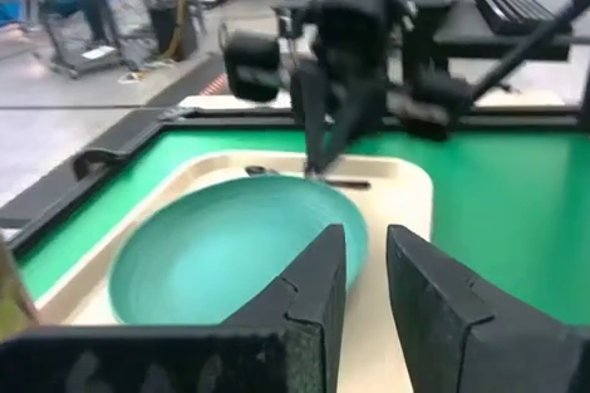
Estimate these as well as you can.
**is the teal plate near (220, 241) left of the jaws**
yep

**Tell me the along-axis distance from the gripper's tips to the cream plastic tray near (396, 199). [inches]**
15.5 in

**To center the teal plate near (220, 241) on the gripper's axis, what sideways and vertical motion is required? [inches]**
left by 5.4 in, then down by 7.2 in

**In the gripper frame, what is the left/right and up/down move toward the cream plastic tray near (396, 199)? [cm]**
right by 7.6 cm, then down by 16.2 cm

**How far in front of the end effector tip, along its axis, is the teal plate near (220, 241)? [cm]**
31.9 cm

